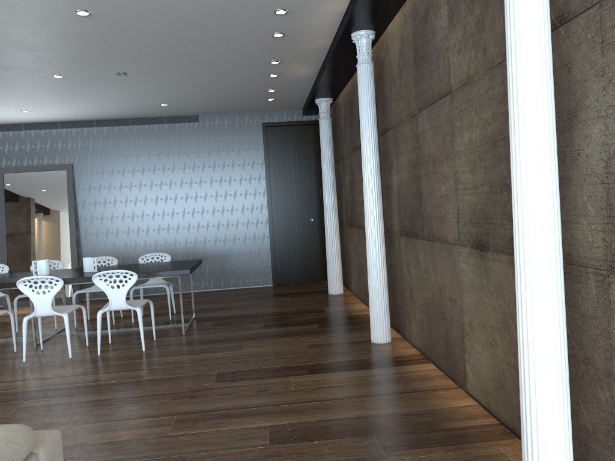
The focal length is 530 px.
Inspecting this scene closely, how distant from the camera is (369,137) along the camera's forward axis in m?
4.92

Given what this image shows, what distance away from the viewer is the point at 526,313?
207cm

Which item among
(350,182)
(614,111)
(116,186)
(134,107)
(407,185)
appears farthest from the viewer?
(116,186)

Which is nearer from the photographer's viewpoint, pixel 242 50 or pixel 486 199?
pixel 486 199

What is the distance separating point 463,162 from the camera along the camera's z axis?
11.0ft

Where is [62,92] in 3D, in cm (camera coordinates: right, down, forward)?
(-316, -178, 688)

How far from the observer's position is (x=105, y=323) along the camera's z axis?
683cm

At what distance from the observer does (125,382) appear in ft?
14.1

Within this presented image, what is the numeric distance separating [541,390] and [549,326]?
0.25m

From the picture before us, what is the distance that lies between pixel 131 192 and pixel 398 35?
5.83 meters

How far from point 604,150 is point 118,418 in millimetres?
3219

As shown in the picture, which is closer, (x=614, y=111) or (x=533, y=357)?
(x=614, y=111)

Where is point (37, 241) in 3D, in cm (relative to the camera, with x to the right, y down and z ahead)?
(-442, 18, 872)

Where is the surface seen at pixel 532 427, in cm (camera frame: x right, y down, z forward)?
(88, 77, 208)

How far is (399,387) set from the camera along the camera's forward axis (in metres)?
3.78

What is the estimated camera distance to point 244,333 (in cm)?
576

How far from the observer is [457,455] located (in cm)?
273

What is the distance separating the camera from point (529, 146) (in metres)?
2.01

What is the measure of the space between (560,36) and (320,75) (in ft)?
14.9

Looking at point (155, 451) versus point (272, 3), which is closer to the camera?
point (155, 451)

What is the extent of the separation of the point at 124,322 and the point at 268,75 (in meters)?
3.64

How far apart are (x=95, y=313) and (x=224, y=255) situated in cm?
235

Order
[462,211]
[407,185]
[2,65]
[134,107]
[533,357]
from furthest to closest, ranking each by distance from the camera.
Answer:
1. [134,107]
2. [2,65]
3. [407,185]
4. [462,211]
5. [533,357]
